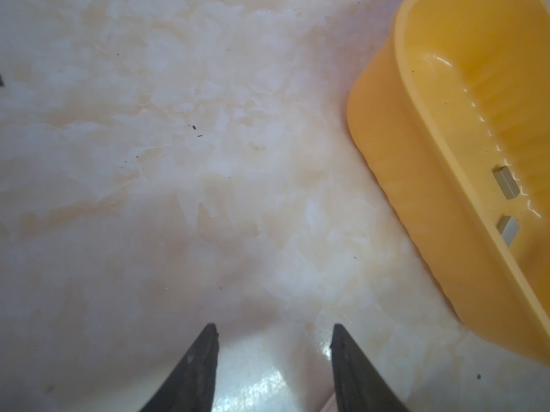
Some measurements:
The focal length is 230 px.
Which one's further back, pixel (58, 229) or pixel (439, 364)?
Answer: pixel (439, 364)
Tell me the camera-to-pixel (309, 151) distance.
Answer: approx. 0.169 meters
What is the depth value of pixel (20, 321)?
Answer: approx. 0.110 meters
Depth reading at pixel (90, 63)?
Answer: approx. 0.136 meters
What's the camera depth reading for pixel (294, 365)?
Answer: approx. 0.143 meters
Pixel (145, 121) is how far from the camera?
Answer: approx. 0.140 meters
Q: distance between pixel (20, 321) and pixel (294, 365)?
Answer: approx. 0.145 meters
